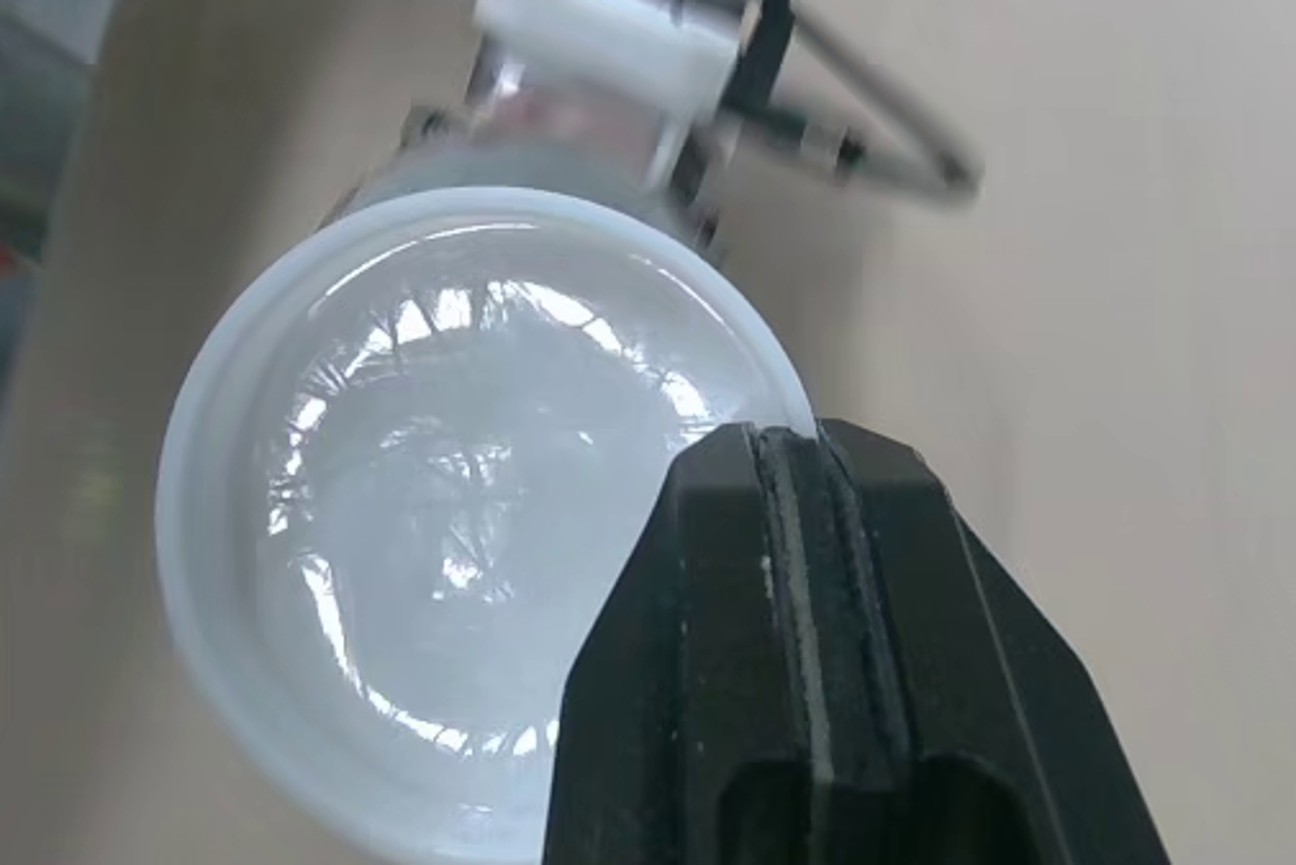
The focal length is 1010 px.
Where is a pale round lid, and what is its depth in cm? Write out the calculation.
Pixel: (427, 429)
Endpoints: (270, 771), (617, 213)
Size in the image = sqrt((617 - 270)**2 + (771 - 213)**2) = 657 px
True size ~ 6.5 cm
Depth = focal length * true size / size in the image = 1010 * 6.5 / 657 = 10.0 cm
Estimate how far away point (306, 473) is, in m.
0.107
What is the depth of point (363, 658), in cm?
10.7
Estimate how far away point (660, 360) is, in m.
0.110
